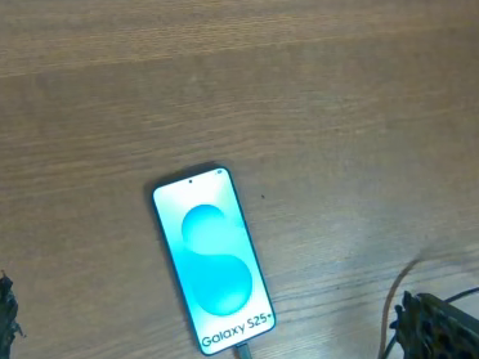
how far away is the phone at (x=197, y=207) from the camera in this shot About 0.375 m.
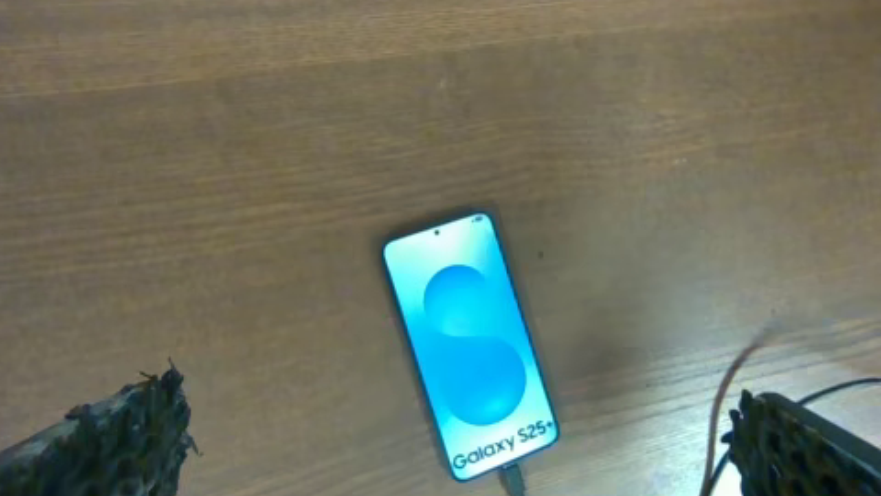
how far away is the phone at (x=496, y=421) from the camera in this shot About 0.375 m.
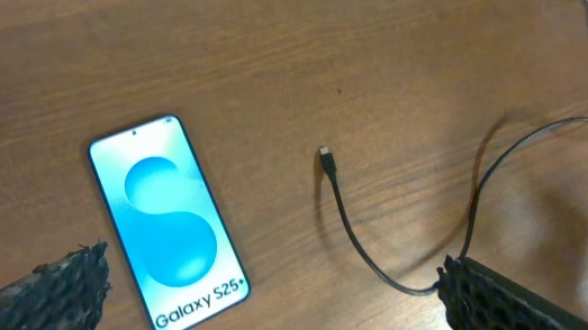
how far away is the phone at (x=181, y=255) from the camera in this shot About 0.275 m.
